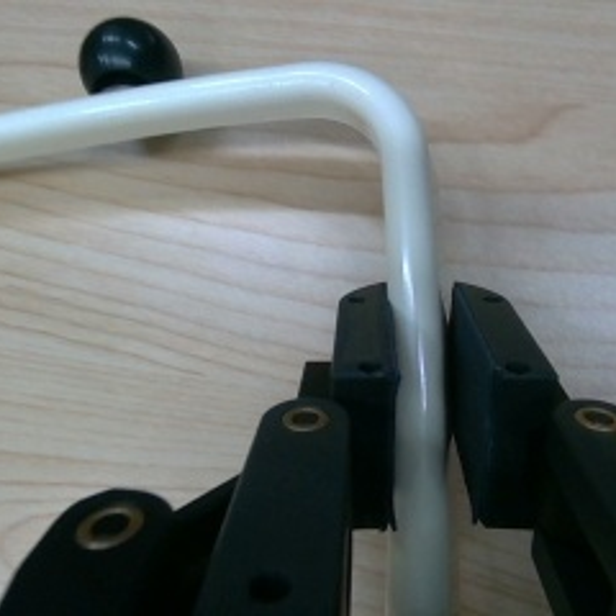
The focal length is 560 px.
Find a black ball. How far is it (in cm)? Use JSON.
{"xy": [129, 55], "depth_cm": 12.9}
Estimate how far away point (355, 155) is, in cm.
14.5
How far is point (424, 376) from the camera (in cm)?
9.1
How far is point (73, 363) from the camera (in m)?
0.136
